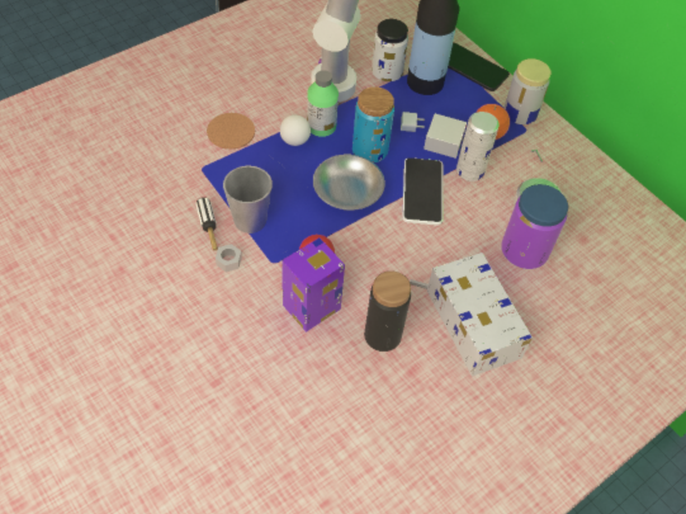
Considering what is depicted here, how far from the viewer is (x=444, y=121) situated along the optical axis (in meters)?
1.500

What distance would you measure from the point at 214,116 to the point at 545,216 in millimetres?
661

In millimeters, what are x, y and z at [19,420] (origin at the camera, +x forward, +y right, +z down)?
(1168, -468, 237)

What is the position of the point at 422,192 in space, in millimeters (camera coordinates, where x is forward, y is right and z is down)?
(1436, 145, -117)

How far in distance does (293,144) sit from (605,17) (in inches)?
26.28

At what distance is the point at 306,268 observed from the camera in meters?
1.184

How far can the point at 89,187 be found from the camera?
1416 mm

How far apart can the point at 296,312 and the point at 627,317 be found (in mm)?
549

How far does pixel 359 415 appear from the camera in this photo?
3.930 ft

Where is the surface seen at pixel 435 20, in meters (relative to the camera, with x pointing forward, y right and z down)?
(1.438, 0.168, -0.428)

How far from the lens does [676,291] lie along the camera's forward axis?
1.354 m

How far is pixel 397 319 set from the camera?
1174mm

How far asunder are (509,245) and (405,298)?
289 millimetres

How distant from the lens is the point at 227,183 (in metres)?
1.322

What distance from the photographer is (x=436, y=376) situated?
4.071 ft

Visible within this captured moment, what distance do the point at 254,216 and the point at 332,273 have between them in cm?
21.4

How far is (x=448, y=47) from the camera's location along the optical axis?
1.500 m
